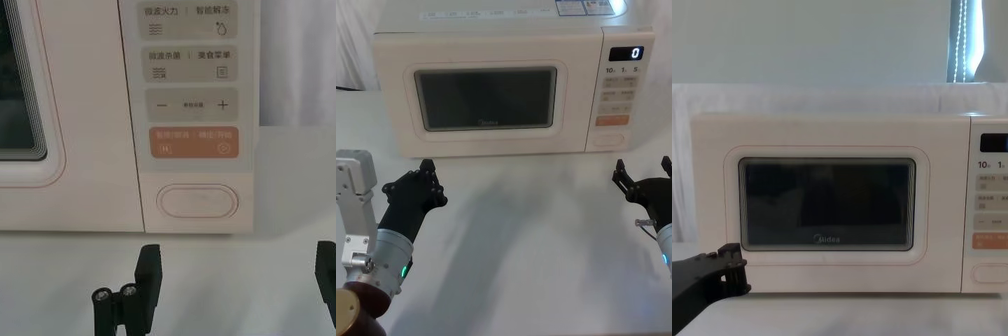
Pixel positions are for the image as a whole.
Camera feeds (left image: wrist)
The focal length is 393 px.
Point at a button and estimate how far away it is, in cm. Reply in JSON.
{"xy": [197, 203], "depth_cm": 27.7}
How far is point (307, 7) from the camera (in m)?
0.527
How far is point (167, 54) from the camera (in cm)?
23.6
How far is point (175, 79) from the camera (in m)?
0.242
